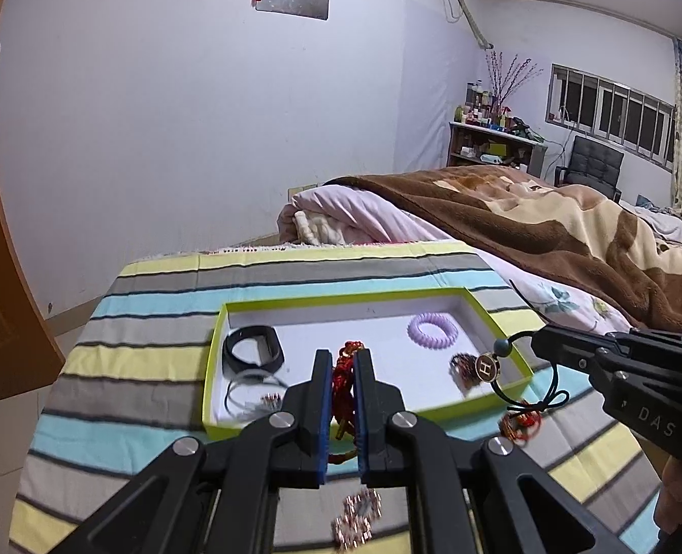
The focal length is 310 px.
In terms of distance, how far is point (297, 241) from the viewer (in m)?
0.783

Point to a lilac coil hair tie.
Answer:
(434,331)

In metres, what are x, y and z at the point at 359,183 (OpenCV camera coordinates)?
(0.047, -0.242, 0.779)

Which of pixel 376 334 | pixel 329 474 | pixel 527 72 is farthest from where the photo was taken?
pixel 527 72

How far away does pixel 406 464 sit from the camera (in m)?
0.064

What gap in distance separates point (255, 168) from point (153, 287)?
1.074 metres

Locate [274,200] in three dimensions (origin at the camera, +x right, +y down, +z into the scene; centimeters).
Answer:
(-32.2, -36.9, 146.0)

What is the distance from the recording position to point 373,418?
7.7 cm

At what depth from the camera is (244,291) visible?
0.383 meters

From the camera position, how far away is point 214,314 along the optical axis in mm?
342

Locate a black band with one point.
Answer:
[252, 348]

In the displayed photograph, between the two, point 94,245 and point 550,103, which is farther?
point 550,103

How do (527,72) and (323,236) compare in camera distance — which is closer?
(323,236)

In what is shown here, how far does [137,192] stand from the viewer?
1001mm

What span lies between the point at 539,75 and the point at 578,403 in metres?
2.760

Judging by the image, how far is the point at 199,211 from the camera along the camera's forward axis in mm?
1221

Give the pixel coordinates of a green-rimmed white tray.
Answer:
[379, 368]

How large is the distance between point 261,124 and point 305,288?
112.7 centimetres

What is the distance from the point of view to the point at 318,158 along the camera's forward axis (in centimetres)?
152.4

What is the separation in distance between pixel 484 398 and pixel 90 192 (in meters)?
1.303
